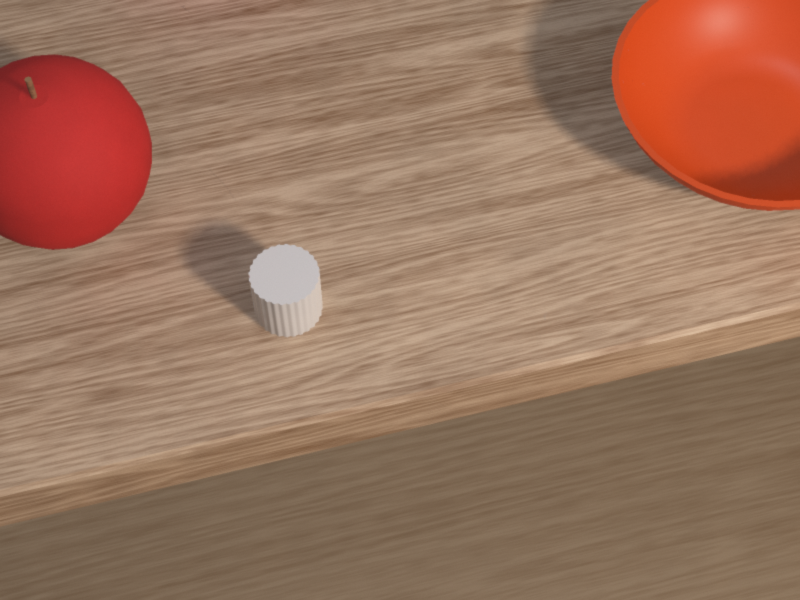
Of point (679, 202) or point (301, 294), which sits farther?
point (679, 202)

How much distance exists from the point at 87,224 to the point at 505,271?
0.554 feet

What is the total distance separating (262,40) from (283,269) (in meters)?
0.141

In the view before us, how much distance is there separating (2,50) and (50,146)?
0.433ft

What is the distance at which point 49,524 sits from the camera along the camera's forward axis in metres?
1.223

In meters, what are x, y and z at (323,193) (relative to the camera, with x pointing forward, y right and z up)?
(0.621, -0.032, 0.045)

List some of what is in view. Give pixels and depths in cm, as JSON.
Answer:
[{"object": "cap", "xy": [286, 290], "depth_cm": 56.6}]

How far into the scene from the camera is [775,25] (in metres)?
0.647

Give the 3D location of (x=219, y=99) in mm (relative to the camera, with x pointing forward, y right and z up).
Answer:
(646, -80, 89)

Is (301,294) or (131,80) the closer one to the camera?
(301,294)

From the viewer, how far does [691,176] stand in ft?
2.009

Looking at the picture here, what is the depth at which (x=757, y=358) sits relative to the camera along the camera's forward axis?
4.269 ft

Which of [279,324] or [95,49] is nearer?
[279,324]

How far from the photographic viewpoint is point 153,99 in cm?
64.6

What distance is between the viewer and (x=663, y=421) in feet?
4.166

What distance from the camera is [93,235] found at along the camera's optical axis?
0.579 metres

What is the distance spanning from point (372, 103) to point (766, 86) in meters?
0.174

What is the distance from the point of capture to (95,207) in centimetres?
56.5
